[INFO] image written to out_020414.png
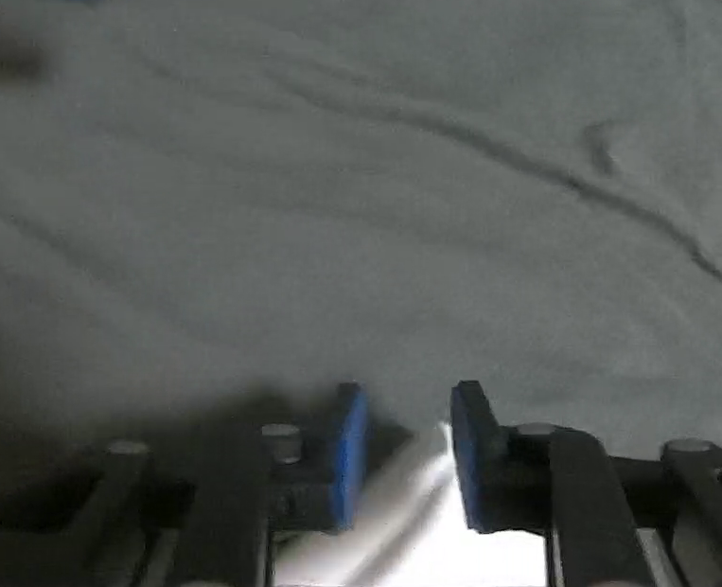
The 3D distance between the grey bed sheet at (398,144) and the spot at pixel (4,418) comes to 0.165 meters.
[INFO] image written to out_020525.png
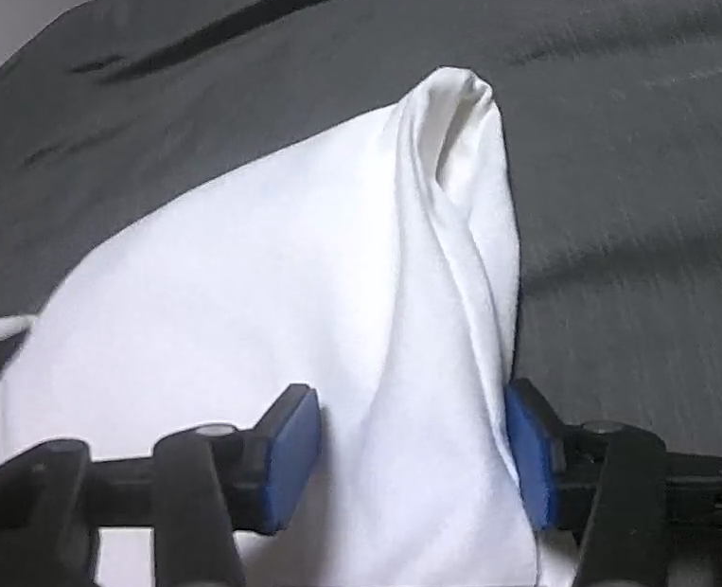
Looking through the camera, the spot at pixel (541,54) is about 0.220 meters away.
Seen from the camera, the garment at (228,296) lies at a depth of 0.201 meters.
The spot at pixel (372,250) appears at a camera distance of 0.180 meters.
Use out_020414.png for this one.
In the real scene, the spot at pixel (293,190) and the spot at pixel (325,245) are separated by 0.023 meters, point to point.
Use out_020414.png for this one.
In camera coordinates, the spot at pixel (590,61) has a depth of 0.317 meters.
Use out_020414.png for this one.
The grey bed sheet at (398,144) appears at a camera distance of 0.254 meters.
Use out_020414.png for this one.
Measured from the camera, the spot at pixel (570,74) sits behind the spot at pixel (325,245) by 0.084 meters.
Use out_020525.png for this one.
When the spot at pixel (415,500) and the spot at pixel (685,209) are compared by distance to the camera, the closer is the spot at pixel (415,500).
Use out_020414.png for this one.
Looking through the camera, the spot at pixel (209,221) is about 0.215 meters away.
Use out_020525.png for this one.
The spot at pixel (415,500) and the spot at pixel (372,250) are 0.069 meters apart.
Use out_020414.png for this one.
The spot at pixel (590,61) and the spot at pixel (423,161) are 0.127 meters apart.
